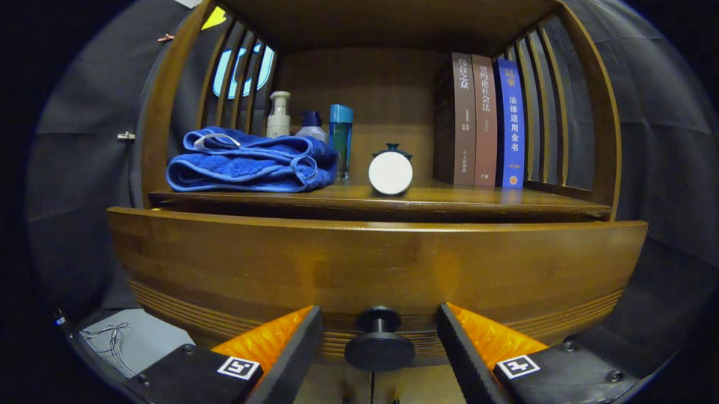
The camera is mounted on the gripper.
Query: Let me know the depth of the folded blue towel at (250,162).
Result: 8.7 in from the camera.
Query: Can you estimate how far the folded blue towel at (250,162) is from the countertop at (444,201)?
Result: I'd say 7.2 in.
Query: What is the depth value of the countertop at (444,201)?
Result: I'd say 7.2 in.
